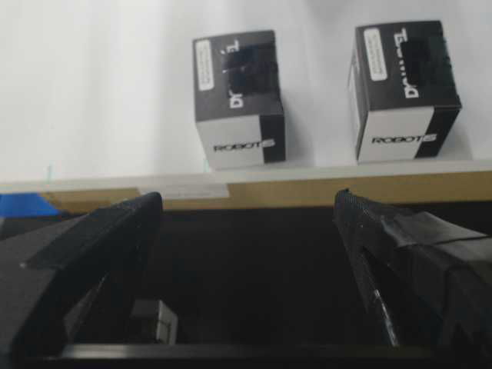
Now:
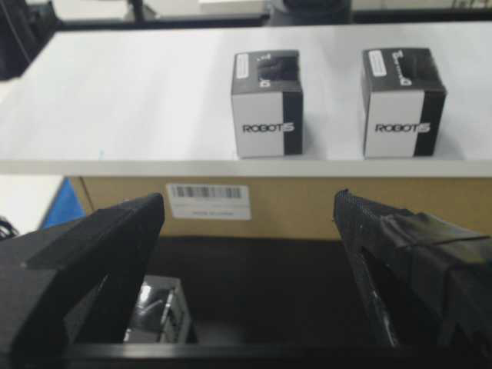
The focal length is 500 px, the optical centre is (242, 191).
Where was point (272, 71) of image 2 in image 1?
[244, 77]
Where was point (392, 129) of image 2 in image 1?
[392, 141]
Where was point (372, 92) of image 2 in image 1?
[370, 110]
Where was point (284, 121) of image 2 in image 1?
[263, 139]
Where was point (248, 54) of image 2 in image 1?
[210, 40]
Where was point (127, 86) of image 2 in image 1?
[63, 52]
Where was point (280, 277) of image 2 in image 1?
[268, 259]
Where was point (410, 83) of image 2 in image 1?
[416, 94]
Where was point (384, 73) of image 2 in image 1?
[385, 75]
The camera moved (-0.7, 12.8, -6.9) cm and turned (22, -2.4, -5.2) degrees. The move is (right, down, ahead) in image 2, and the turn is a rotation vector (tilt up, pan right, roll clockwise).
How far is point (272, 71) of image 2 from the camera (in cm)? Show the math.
Same point in image 1: (244, 77)
Lens distortion: small
Corrected for the turn = (244, 77) rotated by (-22, 2.4, 5.2) degrees = (267, 273)
Parallax in y = 273 − 71 = 202 px
Pixels from centre = 273 − 191 = 82 px
Depth = (focal length × move down − pixels from centre × move ahead) ÷ parallax = (500 × 12.8 − 82 × (-6.9)) ÷ 202 = (6400 − (-565.8)) ÷ 202 = 6965.8 ÷ 202 = 34.5 cm
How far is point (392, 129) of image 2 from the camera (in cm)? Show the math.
Same point in image 1: (392, 141)
Lens distortion: small
Corrected for the turn = (392, 141) rotated by (-22, 2.4, 5.2) degrees = (417, 354)
Parallax in y = 354 − 129 = 225 px
Pixels from centre = 354 − 191 = 163 px
Depth = (focal length × move down − pixels from centre × move ahead) ÷ parallax = (500 × 12.8 − 163 × (-6.9)) ÷ 225 = (6400 − (-1124.7)) ÷ 225 = 7524.7 ÷ 225 = 33.4 cm
